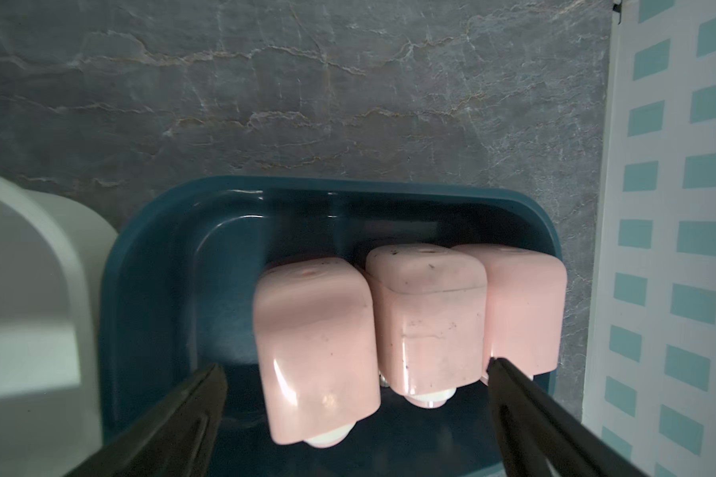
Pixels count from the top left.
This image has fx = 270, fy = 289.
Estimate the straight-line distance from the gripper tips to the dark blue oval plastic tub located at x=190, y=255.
Approximately 5.0 inches.
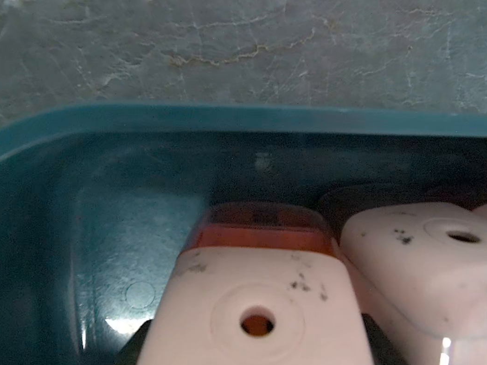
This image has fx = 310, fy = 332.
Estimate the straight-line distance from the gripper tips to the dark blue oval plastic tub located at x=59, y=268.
Approximately 3.4 inches.
